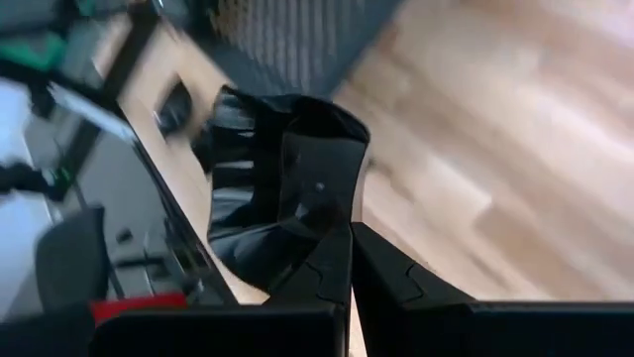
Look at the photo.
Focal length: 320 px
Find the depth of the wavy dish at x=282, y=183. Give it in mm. 138
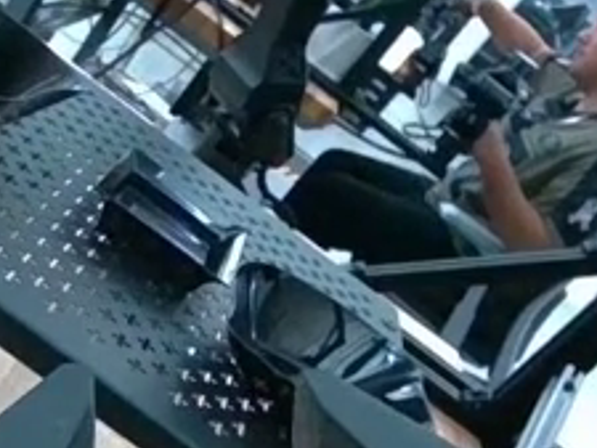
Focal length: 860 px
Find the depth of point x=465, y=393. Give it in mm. 894
